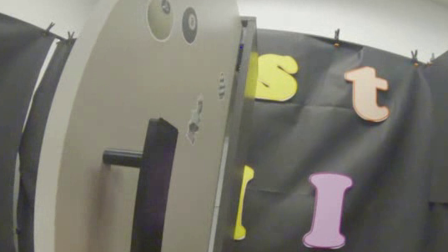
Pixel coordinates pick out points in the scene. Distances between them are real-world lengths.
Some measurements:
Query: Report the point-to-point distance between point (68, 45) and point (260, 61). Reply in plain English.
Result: Best guess: 100.3 centimeters.
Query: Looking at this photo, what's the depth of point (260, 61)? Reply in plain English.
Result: Close to 105.5 centimeters.
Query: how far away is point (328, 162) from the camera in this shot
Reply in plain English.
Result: About 89.7 centimeters from the camera.
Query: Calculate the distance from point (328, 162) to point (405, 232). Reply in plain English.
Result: About 43.0 centimeters apart.
